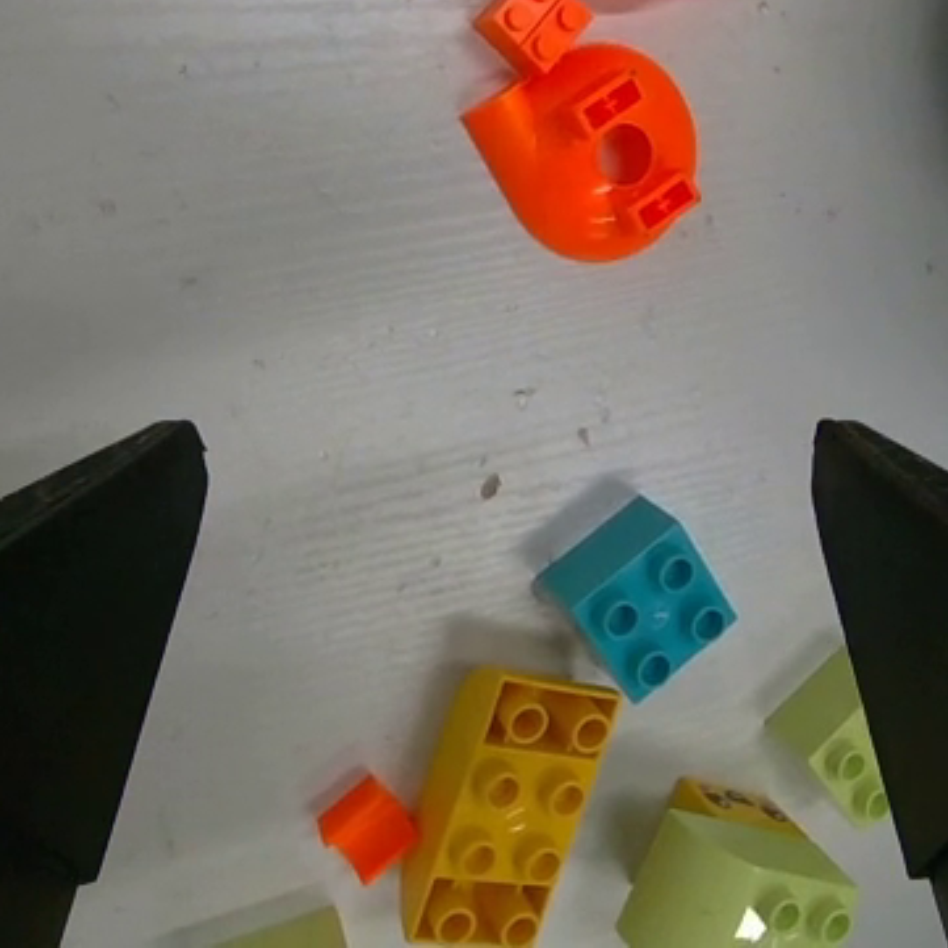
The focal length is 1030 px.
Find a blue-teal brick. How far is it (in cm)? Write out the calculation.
Location: (634, 586)
Edge pixels: (591, 537), (691, 655)
Apparent span = sqrt((691 - 591)^2 + (655 - 537)^2) = 155 px
Actual span: about 3.5 cm
Depth = focal length * actual span / apparent span = 1030 * 3.5 / 155 = 23.3 cm
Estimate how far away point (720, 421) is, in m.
0.251
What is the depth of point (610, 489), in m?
0.242
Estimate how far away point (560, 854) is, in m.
0.226
